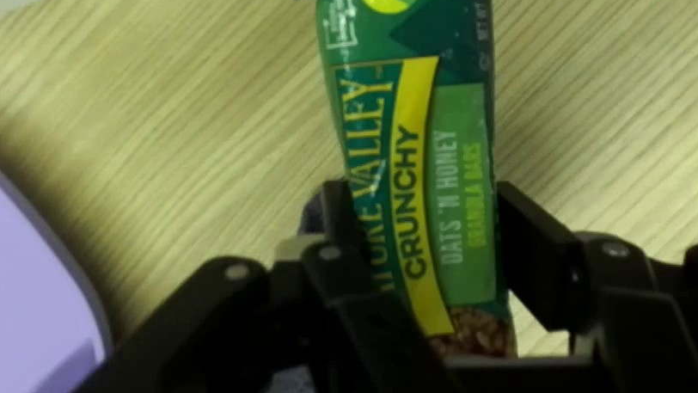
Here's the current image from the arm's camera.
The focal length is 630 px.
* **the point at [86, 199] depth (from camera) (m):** 0.25
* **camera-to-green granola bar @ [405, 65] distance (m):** 0.14
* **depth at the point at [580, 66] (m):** 0.24
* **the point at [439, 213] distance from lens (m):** 0.15
